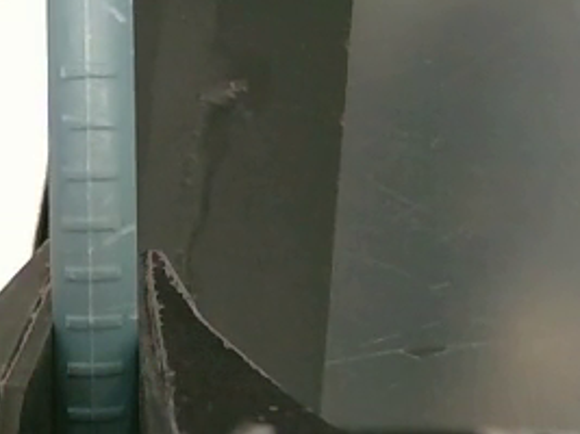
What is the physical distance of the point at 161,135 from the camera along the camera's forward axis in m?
0.375

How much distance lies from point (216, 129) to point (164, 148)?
0.090ft

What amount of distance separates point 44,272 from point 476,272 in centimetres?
33.9

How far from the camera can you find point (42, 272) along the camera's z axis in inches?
4.81

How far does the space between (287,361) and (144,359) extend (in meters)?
0.293

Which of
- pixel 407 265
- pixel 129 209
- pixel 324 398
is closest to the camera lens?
pixel 129 209

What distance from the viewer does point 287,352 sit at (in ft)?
1.260

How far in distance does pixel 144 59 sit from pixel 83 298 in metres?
0.291

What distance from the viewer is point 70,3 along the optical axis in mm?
98

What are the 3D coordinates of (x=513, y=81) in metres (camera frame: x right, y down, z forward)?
(0.115, -0.072, 0.471)

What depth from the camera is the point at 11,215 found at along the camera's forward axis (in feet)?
1.112

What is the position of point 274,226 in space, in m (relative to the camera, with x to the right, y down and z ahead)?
(-0.008, 0.004, 0.392)

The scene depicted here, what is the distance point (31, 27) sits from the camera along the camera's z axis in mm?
357

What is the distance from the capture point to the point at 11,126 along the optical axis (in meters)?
0.345

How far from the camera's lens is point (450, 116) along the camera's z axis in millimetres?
448

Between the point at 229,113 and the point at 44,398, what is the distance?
0.992 ft

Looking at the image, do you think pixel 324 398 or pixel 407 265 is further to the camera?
pixel 407 265

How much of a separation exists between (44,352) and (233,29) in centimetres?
32.2

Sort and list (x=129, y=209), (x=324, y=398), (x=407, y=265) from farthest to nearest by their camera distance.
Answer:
(x=407, y=265), (x=324, y=398), (x=129, y=209)

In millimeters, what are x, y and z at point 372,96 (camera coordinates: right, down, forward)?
(39, -59, 429)

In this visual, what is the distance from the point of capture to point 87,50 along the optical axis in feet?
0.324

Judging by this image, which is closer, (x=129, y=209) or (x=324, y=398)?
(x=129, y=209)
